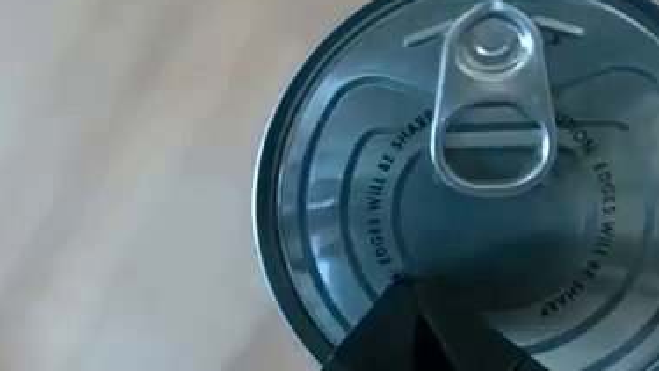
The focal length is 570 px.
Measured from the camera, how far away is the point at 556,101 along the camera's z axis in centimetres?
10.8

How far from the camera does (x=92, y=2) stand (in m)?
0.127

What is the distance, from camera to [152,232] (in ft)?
0.449

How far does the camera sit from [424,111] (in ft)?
0.369

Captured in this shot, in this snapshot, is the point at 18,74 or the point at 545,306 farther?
the point at 18,74

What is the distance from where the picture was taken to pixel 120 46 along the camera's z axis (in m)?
0.128

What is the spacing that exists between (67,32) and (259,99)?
45 mm

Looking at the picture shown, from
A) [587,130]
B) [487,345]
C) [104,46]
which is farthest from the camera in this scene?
[104,46]

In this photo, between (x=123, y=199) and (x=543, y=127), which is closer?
(x=543, y=127)

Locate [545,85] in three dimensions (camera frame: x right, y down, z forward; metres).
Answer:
(0.041, -0.019, 0.106)

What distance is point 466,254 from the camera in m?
0.115

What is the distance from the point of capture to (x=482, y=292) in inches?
4.53

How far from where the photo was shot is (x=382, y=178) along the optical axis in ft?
0.381

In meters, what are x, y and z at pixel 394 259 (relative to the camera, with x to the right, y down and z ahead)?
(0.014, 0.015, 0.118)

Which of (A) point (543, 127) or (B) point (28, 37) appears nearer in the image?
(A) point (543, 127)

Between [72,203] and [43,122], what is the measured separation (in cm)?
2.0

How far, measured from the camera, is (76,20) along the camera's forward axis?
5.05 inches

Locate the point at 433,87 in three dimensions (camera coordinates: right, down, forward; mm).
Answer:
(20, -19, 111)

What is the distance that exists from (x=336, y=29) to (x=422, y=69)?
19mm

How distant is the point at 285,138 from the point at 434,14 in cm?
3.8

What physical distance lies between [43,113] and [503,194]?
0.342 feet

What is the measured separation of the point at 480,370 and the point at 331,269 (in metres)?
0.055

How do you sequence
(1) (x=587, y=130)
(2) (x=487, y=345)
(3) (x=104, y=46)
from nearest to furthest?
(2) (x=487, y=345) → (1) (x=587, y=130) → (3) (x=104, y=46)
